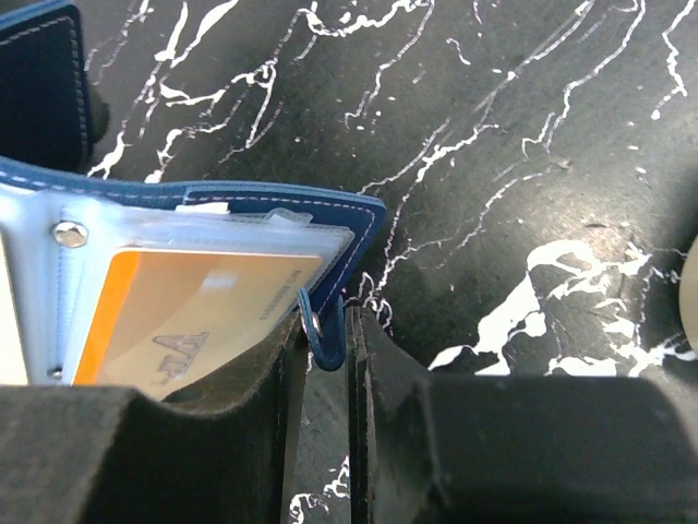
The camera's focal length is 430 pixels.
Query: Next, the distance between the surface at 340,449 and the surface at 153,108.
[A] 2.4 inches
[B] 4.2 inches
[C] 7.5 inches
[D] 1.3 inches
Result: C
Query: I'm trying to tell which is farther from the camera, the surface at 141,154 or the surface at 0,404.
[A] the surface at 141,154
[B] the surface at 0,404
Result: A
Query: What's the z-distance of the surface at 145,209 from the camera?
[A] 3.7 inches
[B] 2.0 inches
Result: A
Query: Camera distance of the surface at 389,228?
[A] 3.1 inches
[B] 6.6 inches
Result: B
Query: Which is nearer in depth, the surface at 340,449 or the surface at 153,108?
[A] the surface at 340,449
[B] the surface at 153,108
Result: A
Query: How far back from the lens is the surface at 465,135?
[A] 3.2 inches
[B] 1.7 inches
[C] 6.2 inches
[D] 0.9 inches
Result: C
